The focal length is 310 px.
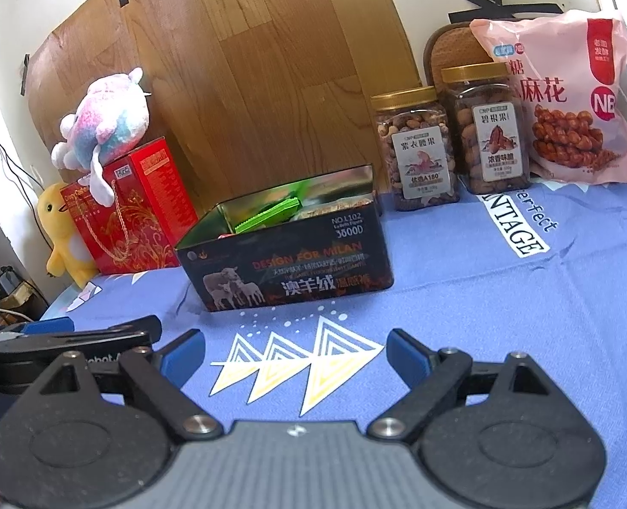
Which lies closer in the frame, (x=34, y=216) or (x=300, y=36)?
(x=300, y=36)

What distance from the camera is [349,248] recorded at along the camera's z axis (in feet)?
0.886

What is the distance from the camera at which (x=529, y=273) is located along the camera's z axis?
0.754 feet

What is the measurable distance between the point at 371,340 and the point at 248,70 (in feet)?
1.371

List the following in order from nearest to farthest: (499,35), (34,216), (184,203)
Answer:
(499,35), (184,203), (34,216)

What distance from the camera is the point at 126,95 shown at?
1.240 feet

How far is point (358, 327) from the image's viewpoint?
257 millimetres

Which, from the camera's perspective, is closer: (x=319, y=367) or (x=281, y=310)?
(x=319, y=367)

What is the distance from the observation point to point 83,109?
34.9cm

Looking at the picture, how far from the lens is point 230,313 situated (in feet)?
1.056

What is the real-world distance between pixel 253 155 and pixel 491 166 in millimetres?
367

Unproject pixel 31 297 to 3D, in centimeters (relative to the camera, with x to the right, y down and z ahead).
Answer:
(-70.4, 10.9, 55.9)

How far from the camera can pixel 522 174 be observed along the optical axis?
13.53 inches

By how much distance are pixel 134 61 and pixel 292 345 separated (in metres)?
0.531

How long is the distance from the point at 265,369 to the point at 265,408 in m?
0.039

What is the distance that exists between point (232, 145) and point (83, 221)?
307 millimetres

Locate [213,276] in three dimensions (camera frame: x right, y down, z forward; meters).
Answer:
(-0.100, 0.022, 0.309)

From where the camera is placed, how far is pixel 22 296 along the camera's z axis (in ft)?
1.722

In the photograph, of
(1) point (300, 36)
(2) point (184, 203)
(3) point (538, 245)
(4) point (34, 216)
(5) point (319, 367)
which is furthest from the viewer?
(4) point (34, 216)

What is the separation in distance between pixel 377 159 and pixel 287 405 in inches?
15.79

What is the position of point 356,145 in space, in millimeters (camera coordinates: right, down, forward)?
(70, -172, 481)

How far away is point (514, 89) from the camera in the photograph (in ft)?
0.977

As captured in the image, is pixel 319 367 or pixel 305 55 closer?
pixel 319 367
